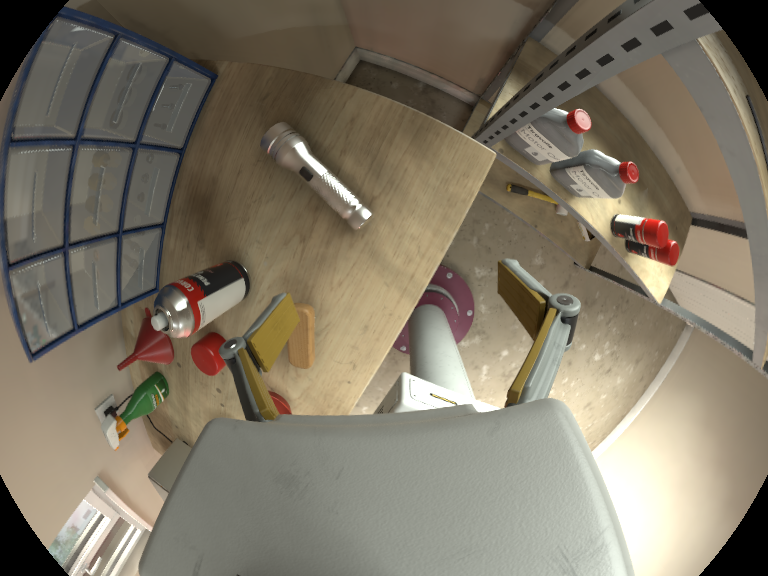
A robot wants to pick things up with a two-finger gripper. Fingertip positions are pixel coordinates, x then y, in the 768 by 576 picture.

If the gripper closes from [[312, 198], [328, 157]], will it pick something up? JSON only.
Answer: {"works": true}

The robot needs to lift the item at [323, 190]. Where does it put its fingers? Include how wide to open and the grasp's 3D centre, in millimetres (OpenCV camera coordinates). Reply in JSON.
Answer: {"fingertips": [[306, 193], [336, 162]], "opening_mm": 52, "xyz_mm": [-75, -132, 283]}

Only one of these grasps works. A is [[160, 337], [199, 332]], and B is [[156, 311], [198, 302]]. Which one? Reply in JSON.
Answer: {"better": "B", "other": "slips"}

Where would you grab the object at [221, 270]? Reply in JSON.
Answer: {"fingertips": [[159, 283], [190, 341]]}

